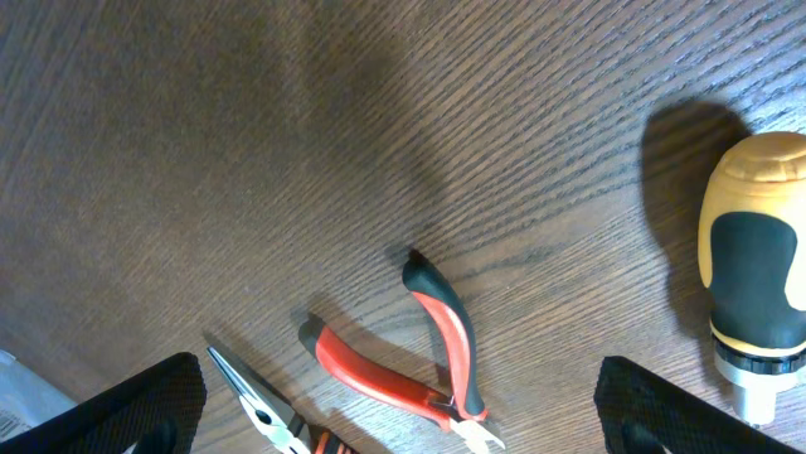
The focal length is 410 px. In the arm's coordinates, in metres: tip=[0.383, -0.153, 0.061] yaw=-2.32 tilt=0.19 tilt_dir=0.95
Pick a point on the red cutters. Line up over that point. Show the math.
Red cutters: pixel (448, 334)
Spot straight below the gripper: (434, 238)
Gap right in the picture: about 0.009 m
Gap up in the picture: about -0.034 m
Picture right, in the arm's axes = (cos(yaw), sin(yaw)) = (cos(-2.32), sin(-2.32)) = (-0.681, -0.732)
Picture up, in the arm's axes = (-sin(yaw), cos(yaw)) = (0.732, -0.681)
Move = gap right * picture right + gap up * picture up = 0.009 * (-0.681, -0.732) + (-0.034) * (0.732, -0.681) = (-0.031, 0.017) m
New position = tip + move = (0.383, -0.153) + (-0.031, 0.017) = (0.352, -0.136) m
Length of the move = sqrt((-0.031)^2 + 0.017^2) = 0.035 m
Lined up before the move (within 0.02 m)? 0.035 >= 0.02, so no
